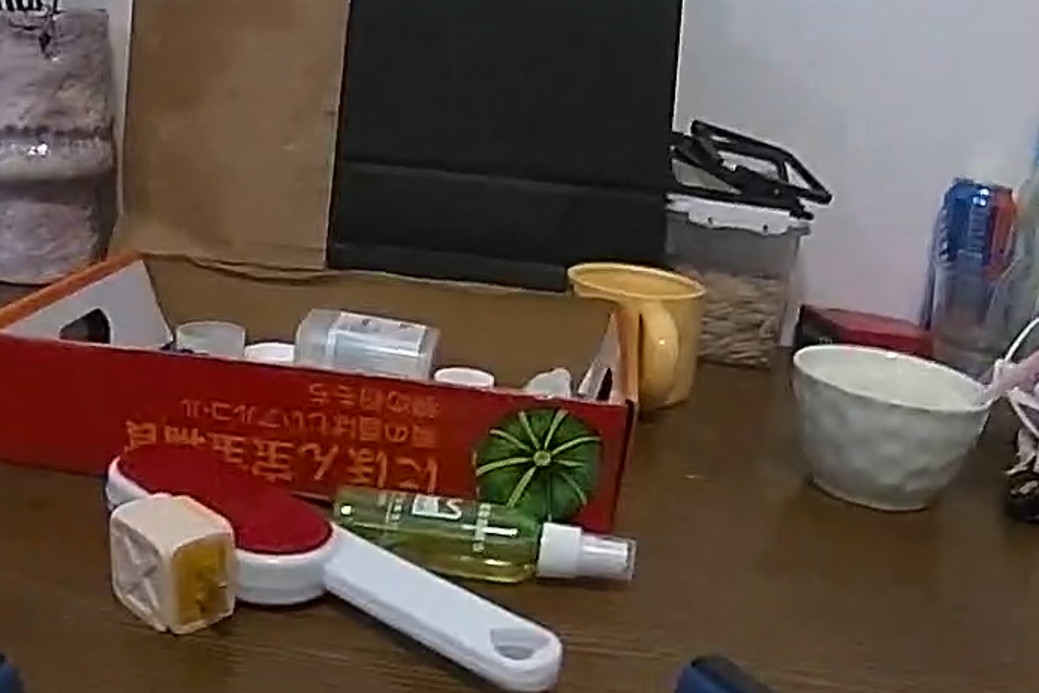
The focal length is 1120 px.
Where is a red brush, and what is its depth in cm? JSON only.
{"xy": [337, 571], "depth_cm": 44.0}
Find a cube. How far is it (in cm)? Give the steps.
Position in the image: (175, 563)
Endpoints: (173, 496), (173, 633)
Span in the image = 633 − 496 = 137 px
Actual span ≈ 5.5 cm
Depth = focal length × actual span / span in the image = 1120 × 5.5 / 137 = 45.0 cm
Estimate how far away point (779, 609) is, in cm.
46.1
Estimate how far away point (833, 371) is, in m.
0.621
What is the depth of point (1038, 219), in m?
0.791
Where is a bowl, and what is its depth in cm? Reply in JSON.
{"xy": [891, 421], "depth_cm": 53.9}
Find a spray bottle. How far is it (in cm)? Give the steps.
Position in the image: (479, 538)
Endpoints: (335, 522), (632, 560)
Span in the image = √((632 − 335)² + (560 − 522)²) = 299 px
Actual span ≈ 12.7 cm
Depth = focal length × actual span / span in the image = 1120 × 12.7 / 299 = 47.6 cm
